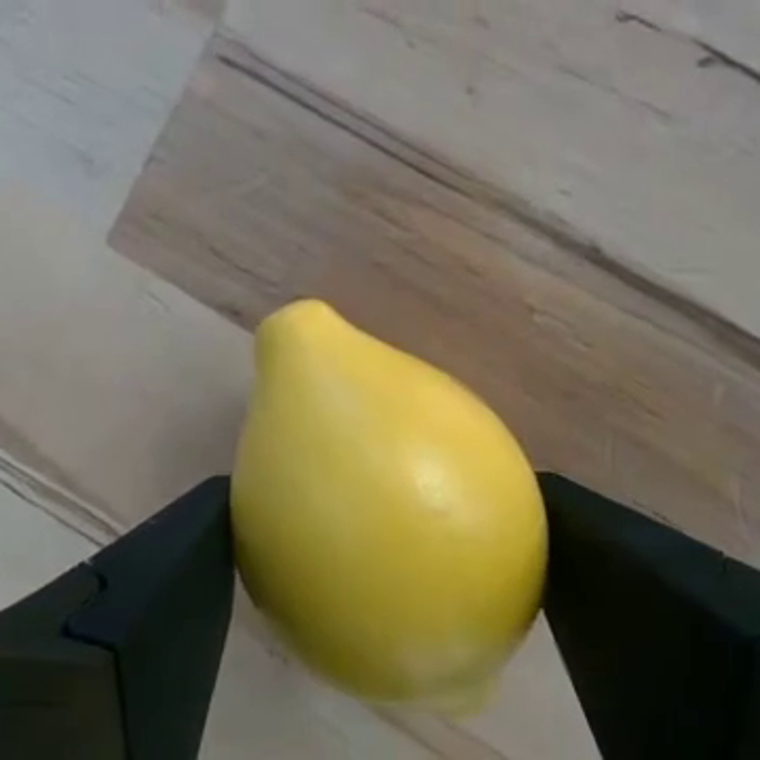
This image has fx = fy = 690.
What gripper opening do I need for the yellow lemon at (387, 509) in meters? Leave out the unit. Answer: 0.047
